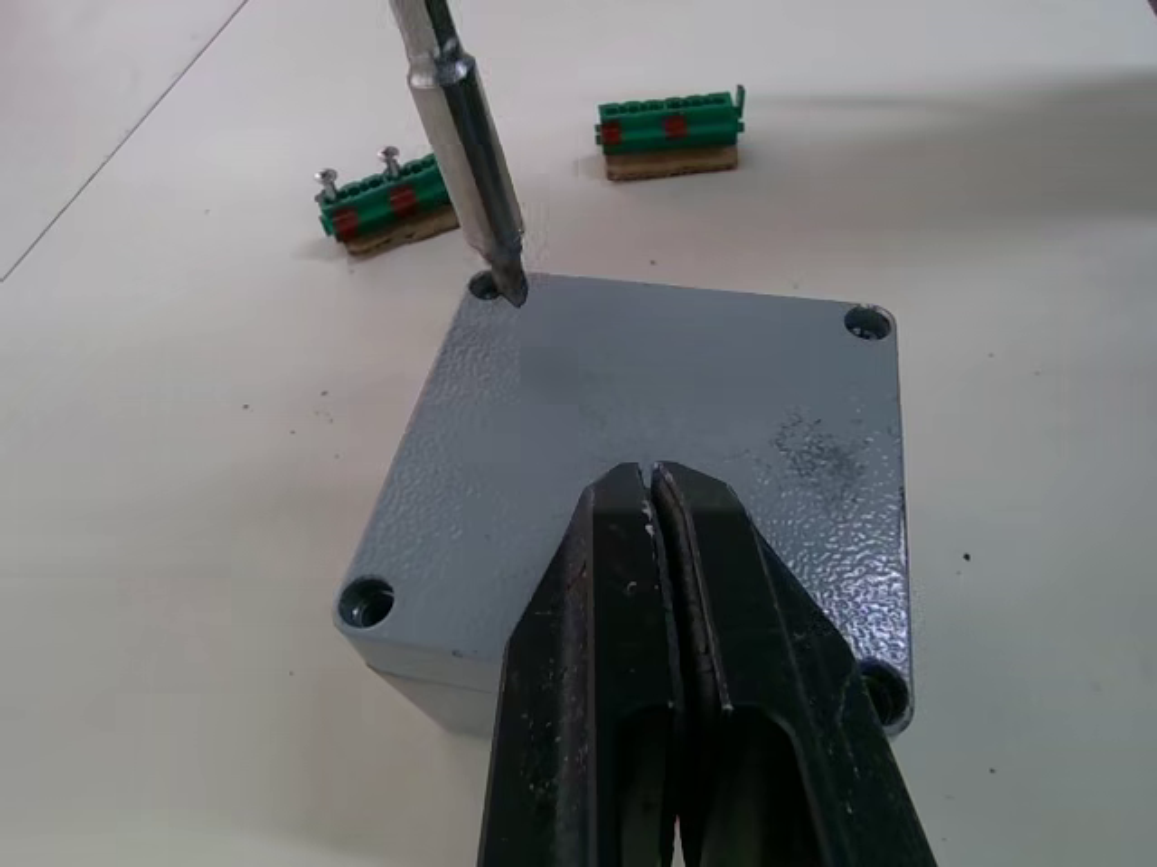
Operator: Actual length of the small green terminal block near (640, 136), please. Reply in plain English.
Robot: The true length of the small green terminal block near (640, 136), not its pixel size, is 4.8 centimeters.
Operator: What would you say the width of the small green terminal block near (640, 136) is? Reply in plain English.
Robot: To grasp the small green terminal block near (640, 136), the gripper must open about 2.3 centimeters.
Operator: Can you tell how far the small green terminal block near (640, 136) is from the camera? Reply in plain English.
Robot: Seen from the camera, the small green terminal block near (640, 136) lies at a depth of 22.2 centimeters.
